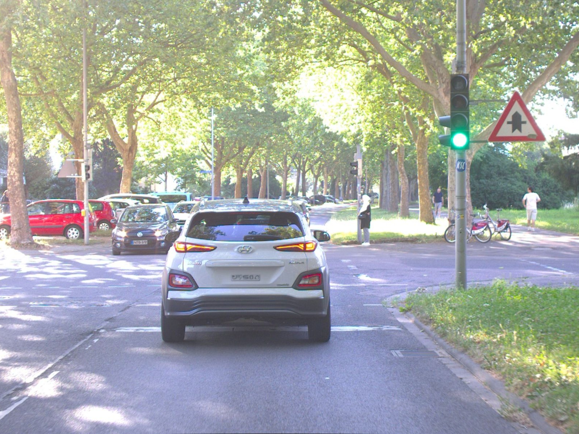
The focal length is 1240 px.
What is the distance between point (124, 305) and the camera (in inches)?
722

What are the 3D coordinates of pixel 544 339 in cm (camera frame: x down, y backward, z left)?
(116, -1194, -245)

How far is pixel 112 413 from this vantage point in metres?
8.91

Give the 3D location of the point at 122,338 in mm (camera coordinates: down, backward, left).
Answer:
(1353, -13880, 1868)

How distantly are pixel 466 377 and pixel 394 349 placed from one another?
172 centimetres

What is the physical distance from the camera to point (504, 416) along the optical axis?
8929mm

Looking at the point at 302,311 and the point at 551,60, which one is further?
the point at 551,60

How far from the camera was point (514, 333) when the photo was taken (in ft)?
42.2

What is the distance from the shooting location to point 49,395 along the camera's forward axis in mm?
9695

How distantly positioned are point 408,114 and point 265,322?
5029 cm

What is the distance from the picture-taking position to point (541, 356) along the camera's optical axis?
35.0 ft

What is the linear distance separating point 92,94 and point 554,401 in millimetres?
42946

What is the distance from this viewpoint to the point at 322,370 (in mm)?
11297

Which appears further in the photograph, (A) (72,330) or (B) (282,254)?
(A) (72,330)

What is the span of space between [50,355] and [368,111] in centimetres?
5000

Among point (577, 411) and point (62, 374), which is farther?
point (62, 374)

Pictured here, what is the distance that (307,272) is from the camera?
40.9 ft

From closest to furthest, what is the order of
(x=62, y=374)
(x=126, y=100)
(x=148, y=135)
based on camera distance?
1. (x=62, y=374)
2. (x=126, y=100)
3. (x=148, y=135)

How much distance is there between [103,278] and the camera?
24.7m

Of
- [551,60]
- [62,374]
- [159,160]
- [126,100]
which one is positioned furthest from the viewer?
[159,160]

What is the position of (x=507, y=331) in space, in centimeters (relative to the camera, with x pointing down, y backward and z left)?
(119, -1298, -227)

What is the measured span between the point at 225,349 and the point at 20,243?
94.0 ft

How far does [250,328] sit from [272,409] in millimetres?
4183
